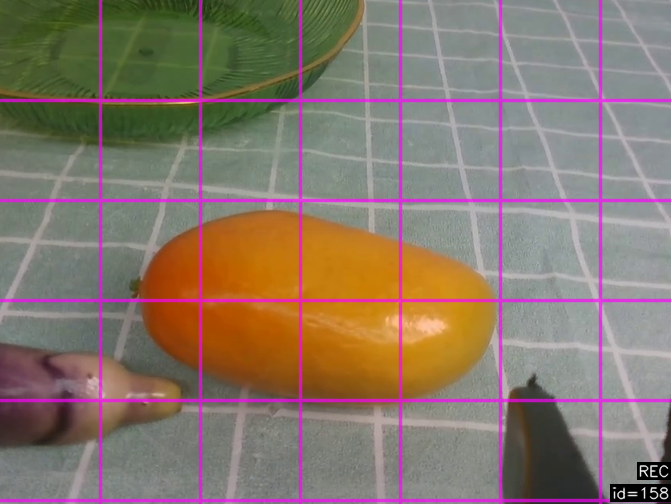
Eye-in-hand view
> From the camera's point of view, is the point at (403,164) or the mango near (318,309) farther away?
The point at (403,164).
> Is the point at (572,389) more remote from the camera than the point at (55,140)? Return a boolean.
False
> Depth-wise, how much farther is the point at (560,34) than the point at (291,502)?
26.7 centimetres.
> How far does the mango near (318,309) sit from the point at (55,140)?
20.5 centimetres.
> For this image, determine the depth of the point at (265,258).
21.8 centimetres.
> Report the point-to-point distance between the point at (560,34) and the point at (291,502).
38.7 centimetres.
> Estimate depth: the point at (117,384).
22.1 centimetres.
